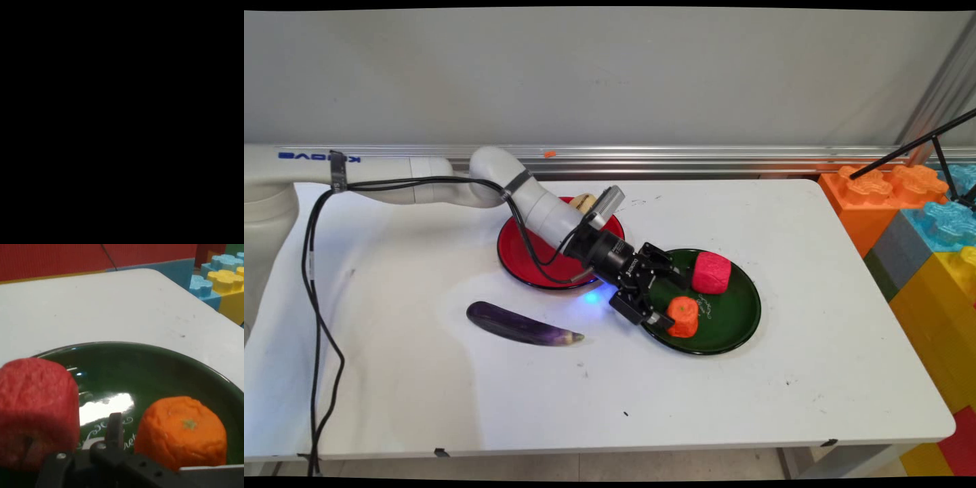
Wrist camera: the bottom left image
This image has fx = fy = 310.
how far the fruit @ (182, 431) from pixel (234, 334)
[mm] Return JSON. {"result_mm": 240}
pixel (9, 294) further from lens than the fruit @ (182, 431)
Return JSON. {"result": true}
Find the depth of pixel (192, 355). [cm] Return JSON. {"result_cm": 35.0}
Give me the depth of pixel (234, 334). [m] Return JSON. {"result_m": 0.391}
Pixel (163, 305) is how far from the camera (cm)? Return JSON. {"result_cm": 45.0}
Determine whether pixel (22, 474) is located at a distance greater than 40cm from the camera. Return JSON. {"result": false}
